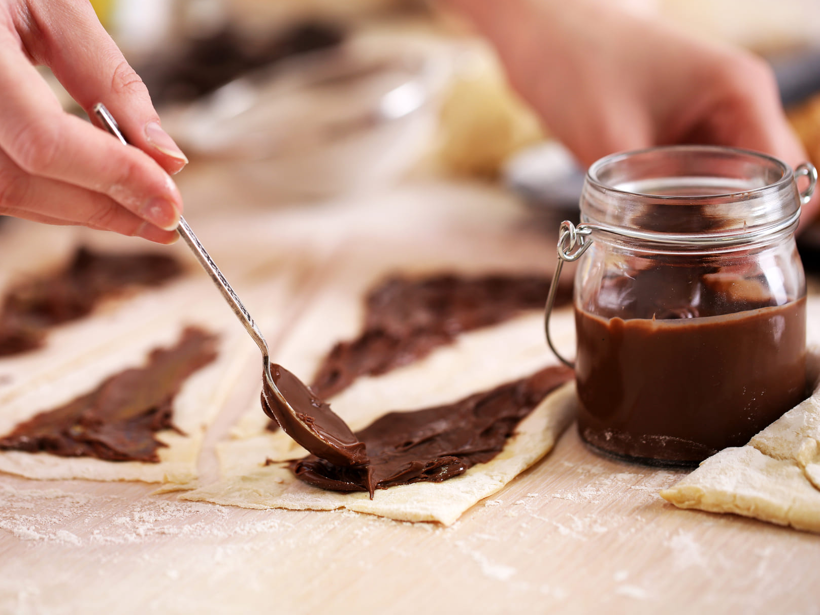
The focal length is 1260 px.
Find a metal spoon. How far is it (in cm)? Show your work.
Location: (274, 400)
Endpoints: (96, 105), (345, 465)
Size in pixels = √((345 − 96)² + (465 − 105)²) = 438 px
True size ≈ 13.3 cm
Depth = focal length × true size / size in pixels = 1260 × 13.3 / 438 = 38.3 cm
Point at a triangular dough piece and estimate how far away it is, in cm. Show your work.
Location: (414, 393)
Endpoints: (186, 498), (571, 346)
Size in pixels = √((571 − 186)² + (498 − 346)²) = 414 px
True size ≈ 13.9 cm
Depth = focal length × true size / size in pixels = 1260 × 13.9 / 414 = 42.3 cm
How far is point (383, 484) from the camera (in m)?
0.386
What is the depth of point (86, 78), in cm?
35.9
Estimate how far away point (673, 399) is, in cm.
37.4
